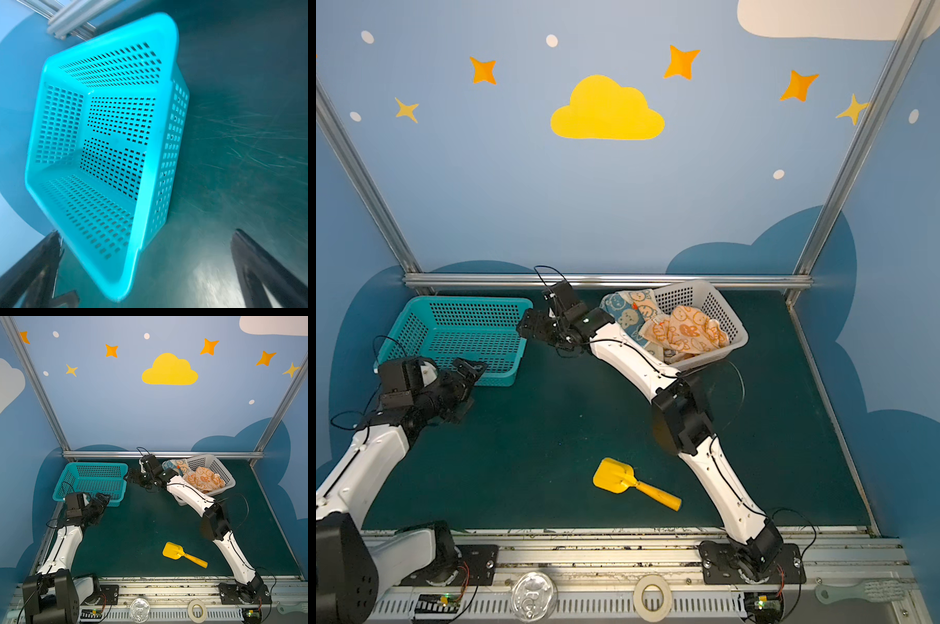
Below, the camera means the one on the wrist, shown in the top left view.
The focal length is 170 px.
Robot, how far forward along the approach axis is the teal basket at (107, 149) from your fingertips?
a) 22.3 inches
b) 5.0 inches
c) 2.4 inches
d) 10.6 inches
d)
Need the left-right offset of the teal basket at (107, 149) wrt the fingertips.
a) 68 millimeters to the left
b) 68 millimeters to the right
a)
